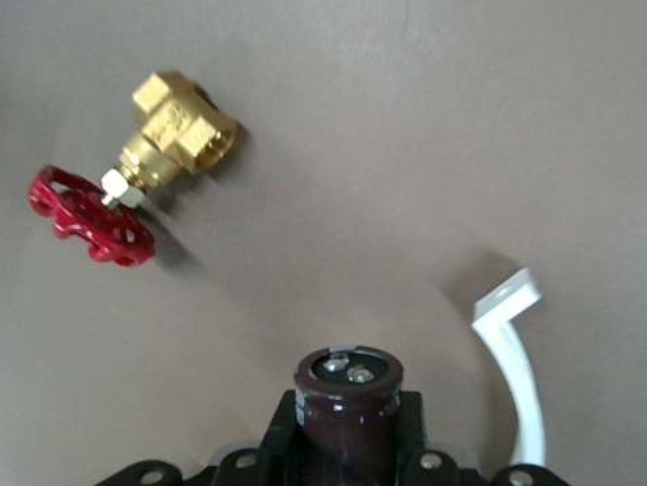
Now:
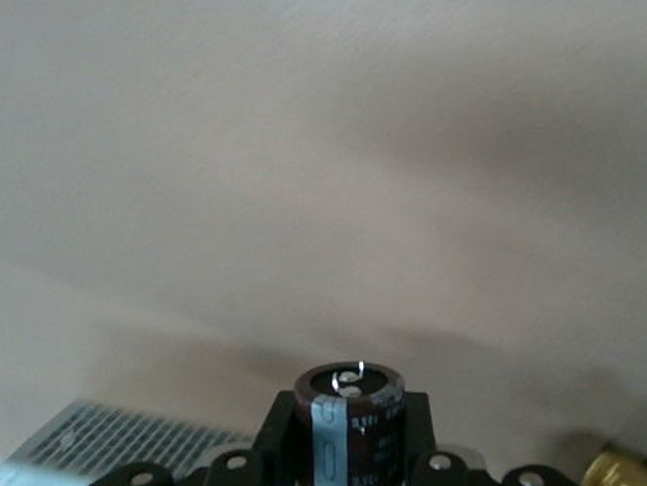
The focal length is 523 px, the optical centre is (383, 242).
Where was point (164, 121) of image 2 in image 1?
out of view
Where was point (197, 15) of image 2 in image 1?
out of view
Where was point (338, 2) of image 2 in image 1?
out of view
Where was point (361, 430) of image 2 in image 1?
moved
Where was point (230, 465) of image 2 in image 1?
on the gripper
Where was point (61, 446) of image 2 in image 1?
out of view
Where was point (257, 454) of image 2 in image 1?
on the gripper
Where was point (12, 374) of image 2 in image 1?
out of view
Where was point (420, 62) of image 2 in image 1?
out of view
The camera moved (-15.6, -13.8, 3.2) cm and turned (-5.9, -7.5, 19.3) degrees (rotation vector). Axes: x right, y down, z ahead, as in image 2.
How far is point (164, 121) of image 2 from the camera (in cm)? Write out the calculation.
Match in image 1: out of view, so can't triangulate
Depth by eye ≈ 18.1 cm
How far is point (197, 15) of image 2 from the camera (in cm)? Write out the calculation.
Match in image 1: out of view, so can't triangulate
Depth by eye ≈ 16.6 cm
